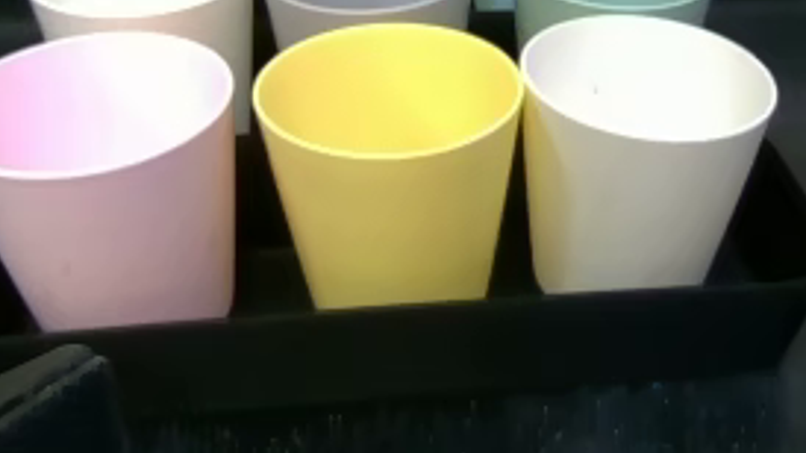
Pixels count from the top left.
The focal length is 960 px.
Let's figure out how wide the white cup at x=648, y=110 is. I need it in centimeters. No need to be exact.
6 cm
how wide the yellow cup at x=386, y=98 is, in centimeters? No need to be exact.
6 cm
What distance separates the yellow cup at x=386, y=98 from the camera, in centimeters? No need to be exact.
30 cm
